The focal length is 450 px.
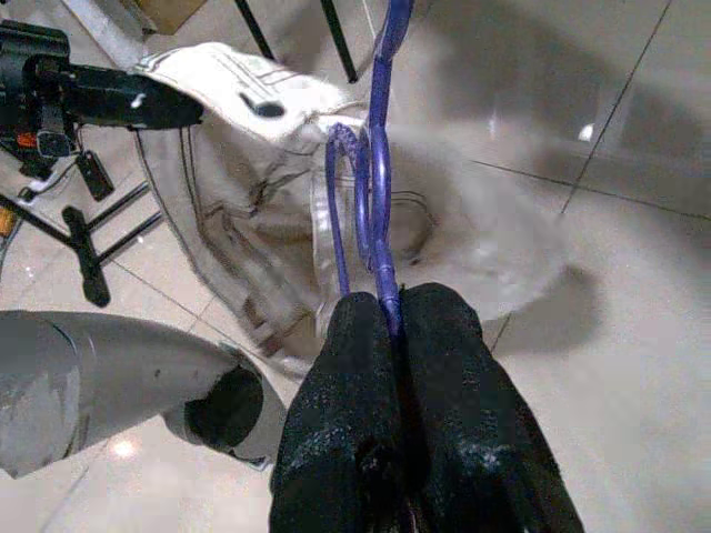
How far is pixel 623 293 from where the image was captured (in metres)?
0.732

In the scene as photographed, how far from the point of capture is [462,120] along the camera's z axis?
100.8cm

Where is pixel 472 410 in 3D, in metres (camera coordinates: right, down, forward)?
(0.016, 0.020, 0.061)

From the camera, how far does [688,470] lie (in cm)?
60.0

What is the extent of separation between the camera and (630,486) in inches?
24.00

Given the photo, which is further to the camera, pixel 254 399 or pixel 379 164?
pixel 254 399

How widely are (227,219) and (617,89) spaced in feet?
3.019

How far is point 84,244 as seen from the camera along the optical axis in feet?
3.903

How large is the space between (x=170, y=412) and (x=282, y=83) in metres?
0.329

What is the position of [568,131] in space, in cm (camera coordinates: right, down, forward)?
(44.2, -27.4, 91.2)

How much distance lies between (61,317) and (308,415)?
32.1cm

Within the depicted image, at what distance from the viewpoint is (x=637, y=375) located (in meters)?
0.670

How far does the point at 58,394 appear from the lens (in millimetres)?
275

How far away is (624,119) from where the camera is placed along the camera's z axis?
88.7 centimetres

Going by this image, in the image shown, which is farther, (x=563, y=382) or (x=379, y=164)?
(x=563, y=382)

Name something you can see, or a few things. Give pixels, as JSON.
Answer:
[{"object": "hanger", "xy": [378, 250]}]

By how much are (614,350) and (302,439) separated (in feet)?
2.520

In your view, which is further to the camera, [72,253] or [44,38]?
[72,253]
